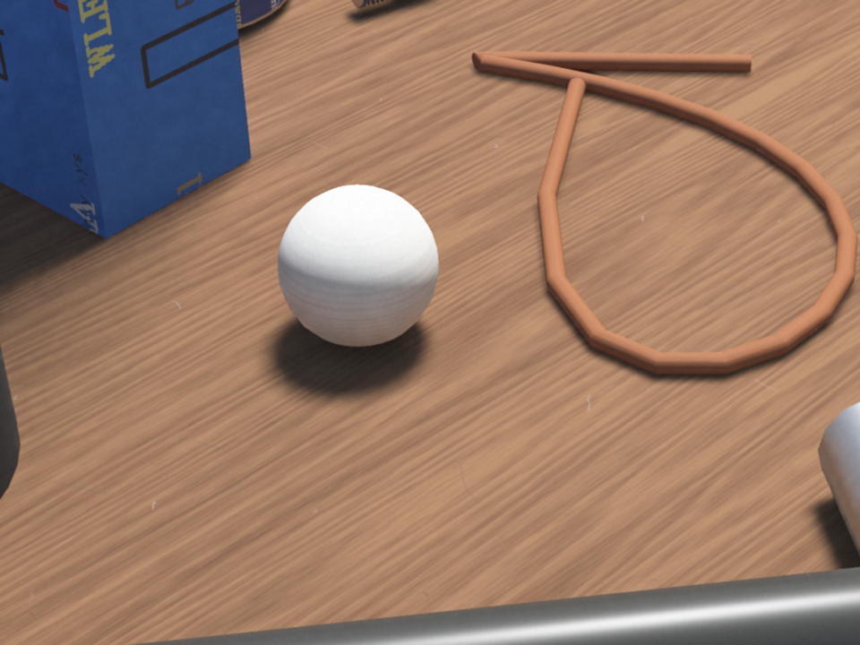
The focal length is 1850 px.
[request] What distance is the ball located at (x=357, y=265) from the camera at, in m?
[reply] approximately 0.436 m
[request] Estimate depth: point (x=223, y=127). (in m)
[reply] approximately 0.525 m
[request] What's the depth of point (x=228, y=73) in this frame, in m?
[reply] approximately 0.518 m
